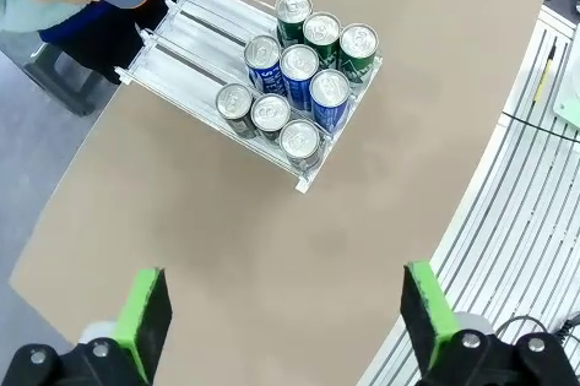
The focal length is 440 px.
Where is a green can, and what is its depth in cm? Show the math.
Location: (359, 41)
Edge pixels: (340, 55), (374, 55)
Span in pixels = 374 - 340 = 34 px
True span: about 4.6 cm
Distance from the camera = focal length * true span / span in pixels = 440 * 4.6 / 34 = 59.5 cm
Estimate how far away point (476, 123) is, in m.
0.675
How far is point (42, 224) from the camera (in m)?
0.692
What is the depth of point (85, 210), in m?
0.692
